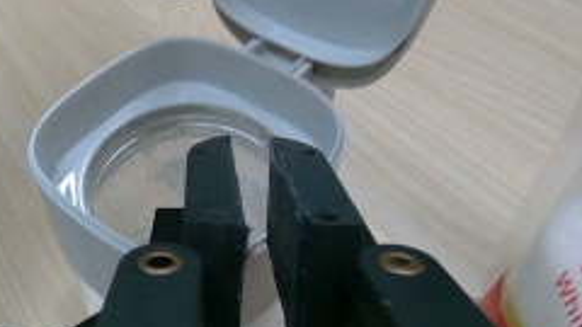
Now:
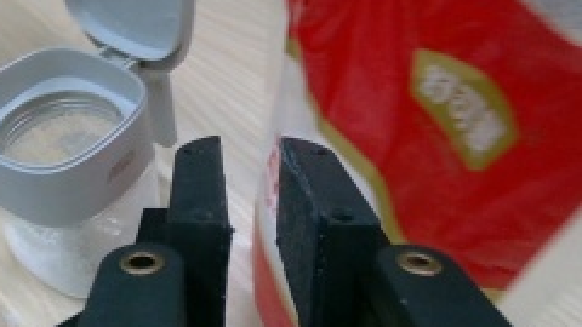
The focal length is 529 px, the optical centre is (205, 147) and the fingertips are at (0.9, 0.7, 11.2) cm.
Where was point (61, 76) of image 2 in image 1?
[185, 81]
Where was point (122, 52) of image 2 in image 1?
[288, 49]
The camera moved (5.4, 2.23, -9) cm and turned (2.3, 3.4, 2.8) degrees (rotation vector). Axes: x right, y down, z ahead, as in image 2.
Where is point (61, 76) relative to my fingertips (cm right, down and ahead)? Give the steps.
In image 1: (185, 81)
Lens distortion: small
With the camera's turn undone = (185, 81) rotated by (-2.3, -3.4, -2.8) degrees = (151, 104)
Parallax in x = 151 - 61 = 90 px
Pixels from centre = 151 - 205 = -54 px
Depth = (focal length · move right - pixels from centre · move ahead) / parallax = (529 · 5.4 - (-54) · (-9)) / 90 = (2856.6 - 486) / 90 = 2370.6 / 90 = 26.3 cm
Right of the camera = (x - centre x) · depth / focal length = (61 - 205) · 26.3 / 529 = -7.2 cm
Down from the camera = (y - centre y) · depth / focal length = (76 - 147) · 26.3 / 529 = -3.5 cm
From the fingertips = (right, down, depth) - fingertips = (-7.2, -3.5, 26.3) - (0.9, 0.7, 11.2) = (-8.1, -4.2, 15.1) cm
If I closed now, would that point be between the fingertips? no
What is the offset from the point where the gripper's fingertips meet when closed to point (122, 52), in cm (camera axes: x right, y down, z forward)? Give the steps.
In image 1: (288, 49)
Lens distortion: small
With the camera's turn undone = (288, 49) rotated by (-2.3, -3.4, -2.8) degrees = (251, 68)
Parallax in x = 251 - 122 = 129 px
Pixels from centre = 251 - 205 = 46 px
Depth = (focal length · move right - pixels from centre · move ahead) / parallax = (529 · 5.4 - 46 · (-9)) / 129 = (2856.6 - (-414)) / 129 = 3270.6 / 129 = 25.4 cm
Right of the camera = (x - centre x) · depth / focal length = (122 - 205) · 25.4 / 529 = -4.0 cm
Down from the camera = (y - centre y) · depth / focal length = (52 - 147) · 25.4 / 529 = -4.6 cm
From the fingertips = (right, down, depth) - fingertips = (-4.0, -4.6, 25.4) - (0.9, 0.7, 11.2) = (-4.9, -5.3, 14.2) cm
If I closed now, would that point be between the fingertips? no
